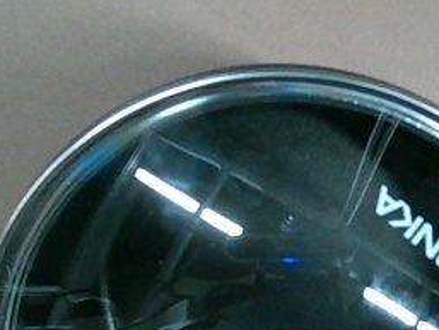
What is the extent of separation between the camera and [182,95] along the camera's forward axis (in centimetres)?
17.1

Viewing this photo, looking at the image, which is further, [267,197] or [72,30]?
[72,30]

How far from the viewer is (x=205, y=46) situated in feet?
0.828

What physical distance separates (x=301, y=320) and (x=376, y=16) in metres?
0.116

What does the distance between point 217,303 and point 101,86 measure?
0.330 feet

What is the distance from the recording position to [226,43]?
25.1cm

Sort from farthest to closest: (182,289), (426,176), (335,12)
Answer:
1. (335,12)
2. (182,289)
3. (426,176)

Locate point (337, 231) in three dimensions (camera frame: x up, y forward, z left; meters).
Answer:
(-0.020, 0.195, -0.035)

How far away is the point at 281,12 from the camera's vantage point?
24.7cm

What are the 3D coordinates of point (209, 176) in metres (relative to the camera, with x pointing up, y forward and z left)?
(-0.004, 0.197, 0.003)

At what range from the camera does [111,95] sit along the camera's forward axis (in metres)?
0.259

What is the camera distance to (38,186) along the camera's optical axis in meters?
0.179

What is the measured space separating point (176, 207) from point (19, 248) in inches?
1.74

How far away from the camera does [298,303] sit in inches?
7.82

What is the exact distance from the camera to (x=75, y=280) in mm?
198

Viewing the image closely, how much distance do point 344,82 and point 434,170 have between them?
0.127 ft

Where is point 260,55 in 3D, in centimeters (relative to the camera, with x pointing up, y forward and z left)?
(4.0, 25.0, -1.6)

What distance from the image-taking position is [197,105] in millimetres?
173

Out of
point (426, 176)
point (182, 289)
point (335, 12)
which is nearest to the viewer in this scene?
point (426, 176)

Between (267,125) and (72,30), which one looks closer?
(267,125)

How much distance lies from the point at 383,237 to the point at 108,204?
80mm

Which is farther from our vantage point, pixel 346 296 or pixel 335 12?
pixel 335 12

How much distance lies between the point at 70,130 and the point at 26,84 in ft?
0.076
